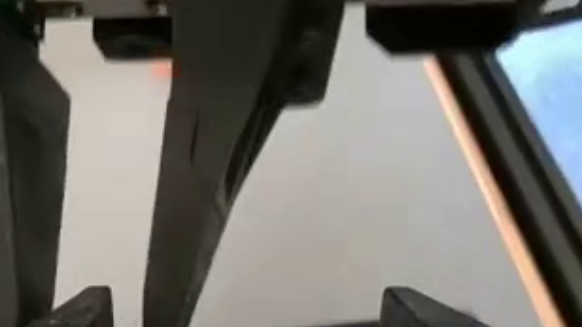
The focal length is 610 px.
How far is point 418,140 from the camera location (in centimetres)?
32.7

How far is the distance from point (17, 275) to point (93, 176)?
0.22 m

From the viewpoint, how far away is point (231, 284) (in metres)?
0.28

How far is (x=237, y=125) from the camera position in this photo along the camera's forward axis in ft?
0.39

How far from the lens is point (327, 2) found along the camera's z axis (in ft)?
0.39

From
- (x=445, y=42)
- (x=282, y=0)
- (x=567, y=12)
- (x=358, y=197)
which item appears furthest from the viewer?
(x=567, y=12)

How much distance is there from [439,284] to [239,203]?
100mm

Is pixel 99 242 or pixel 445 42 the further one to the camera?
pixel 99 242

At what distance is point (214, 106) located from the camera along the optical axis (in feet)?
0.39

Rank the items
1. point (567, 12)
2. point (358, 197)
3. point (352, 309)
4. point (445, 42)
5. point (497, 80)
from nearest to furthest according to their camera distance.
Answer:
1. point (445, 42)
2. point (352, 309)
3. point (358, 197)
4. point (497, 80)
5. point (567, 12)

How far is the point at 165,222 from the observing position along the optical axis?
4.63 inches

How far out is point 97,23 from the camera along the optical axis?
144 millimetres

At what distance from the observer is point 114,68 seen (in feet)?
1.25

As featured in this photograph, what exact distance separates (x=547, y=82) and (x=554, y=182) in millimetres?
1283

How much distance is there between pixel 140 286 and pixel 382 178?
129 mm

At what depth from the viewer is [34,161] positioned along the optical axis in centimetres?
12.2

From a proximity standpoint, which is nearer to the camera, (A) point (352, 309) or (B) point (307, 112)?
(A) point (352, 309)

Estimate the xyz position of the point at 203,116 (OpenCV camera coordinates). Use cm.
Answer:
(-1.7, -0.9, 11.8)

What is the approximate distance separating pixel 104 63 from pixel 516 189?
0.25 metres

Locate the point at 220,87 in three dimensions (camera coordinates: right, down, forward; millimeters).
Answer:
(-14, -14, 118)

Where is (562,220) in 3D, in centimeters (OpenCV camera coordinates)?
(11.6, 2.6, 29.4)

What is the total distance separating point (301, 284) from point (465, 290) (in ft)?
0.23

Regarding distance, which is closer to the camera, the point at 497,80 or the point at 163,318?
the point at 163,318
